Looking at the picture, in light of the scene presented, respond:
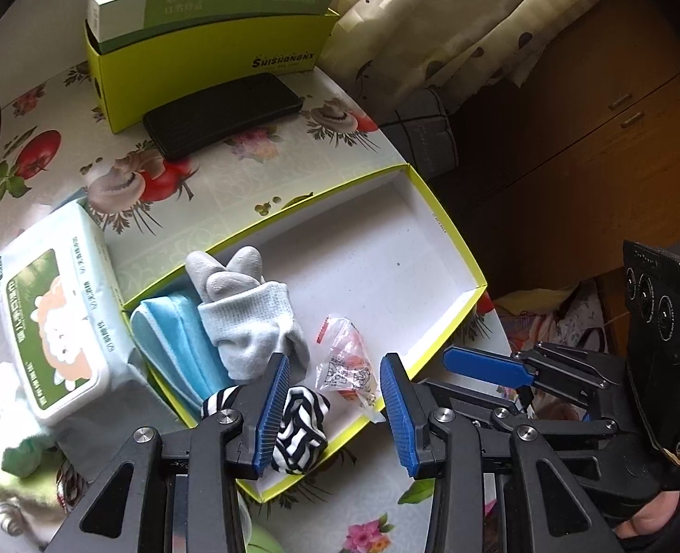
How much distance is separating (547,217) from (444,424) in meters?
0.951

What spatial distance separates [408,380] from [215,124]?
0.877 ft

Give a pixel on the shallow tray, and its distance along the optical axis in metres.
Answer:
(446, 228), 0.280 metres

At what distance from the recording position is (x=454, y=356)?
164mm

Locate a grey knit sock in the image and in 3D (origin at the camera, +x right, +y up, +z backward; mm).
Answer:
(251, 321), at (-51, -25, -157)

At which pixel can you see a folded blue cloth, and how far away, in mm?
[176,344], 148 mm

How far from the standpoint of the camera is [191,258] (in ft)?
0.509

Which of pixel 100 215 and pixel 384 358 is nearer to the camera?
pixel 384 358

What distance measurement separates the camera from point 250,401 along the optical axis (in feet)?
0.279

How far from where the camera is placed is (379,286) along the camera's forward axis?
251 millimetres

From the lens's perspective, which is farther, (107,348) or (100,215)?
(100,215)

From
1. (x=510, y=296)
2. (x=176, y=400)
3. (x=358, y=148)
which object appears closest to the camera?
(x=176, y=400)

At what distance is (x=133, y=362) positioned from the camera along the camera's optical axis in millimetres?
116

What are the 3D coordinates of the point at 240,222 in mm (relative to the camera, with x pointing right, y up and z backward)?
(-81, 44, -221)

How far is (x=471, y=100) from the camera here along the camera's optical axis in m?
0.697

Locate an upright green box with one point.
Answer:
(209, 65)

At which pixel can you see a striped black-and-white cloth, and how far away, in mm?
(299,430), 153 mm

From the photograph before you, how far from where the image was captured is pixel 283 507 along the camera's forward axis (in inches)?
6.50

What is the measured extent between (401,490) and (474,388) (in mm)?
135

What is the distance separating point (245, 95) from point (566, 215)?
3.026 feet

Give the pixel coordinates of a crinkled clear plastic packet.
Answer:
[346,363]

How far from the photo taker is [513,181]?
0.757 metres

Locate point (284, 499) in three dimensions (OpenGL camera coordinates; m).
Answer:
(-0.041, -0.171, -0.168)
